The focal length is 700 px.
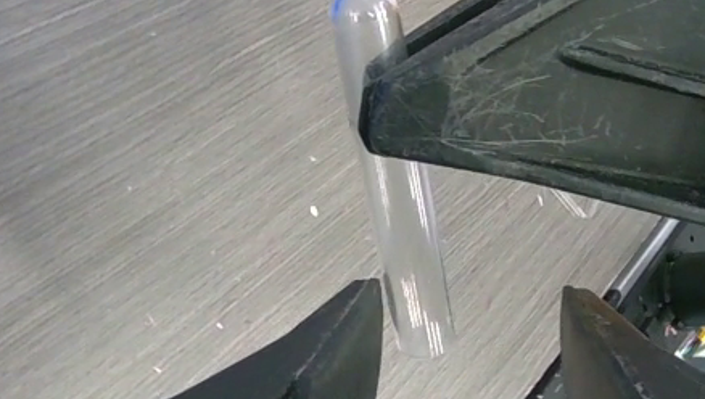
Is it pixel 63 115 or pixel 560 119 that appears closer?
pixel 560 119

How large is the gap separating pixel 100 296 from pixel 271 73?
0.146 m

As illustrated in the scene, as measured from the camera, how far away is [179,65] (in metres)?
0.371

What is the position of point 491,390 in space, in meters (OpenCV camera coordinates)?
(0.092, 0.125, 0.445)

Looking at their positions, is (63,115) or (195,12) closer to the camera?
(63,115)

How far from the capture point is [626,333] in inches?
4.05

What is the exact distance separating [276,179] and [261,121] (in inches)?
1.26

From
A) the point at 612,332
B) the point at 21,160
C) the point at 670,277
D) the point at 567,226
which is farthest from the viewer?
the point at 670,277

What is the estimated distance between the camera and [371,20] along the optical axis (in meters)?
0.118

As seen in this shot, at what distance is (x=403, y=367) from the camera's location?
413mm

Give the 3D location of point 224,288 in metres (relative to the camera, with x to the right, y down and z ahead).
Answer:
(-0.062, 0.045, 0.365)

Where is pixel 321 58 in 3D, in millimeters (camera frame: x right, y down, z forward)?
(-16, -82, 416)

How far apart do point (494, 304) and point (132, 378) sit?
0.753 feet

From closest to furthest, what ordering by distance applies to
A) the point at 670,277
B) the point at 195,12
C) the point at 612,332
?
the point at 612,332, the point at 195,12, the point at 670,277

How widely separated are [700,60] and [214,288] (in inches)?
11.25

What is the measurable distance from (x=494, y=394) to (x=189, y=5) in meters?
0.296

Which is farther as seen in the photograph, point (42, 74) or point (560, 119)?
point (42, 74)

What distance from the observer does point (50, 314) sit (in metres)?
0.324

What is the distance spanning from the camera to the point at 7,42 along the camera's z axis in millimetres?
332

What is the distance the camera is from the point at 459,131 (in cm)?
11.8

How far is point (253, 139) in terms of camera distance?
1.266ft

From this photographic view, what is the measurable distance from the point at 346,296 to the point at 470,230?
1.102 feet

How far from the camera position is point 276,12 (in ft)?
1.328
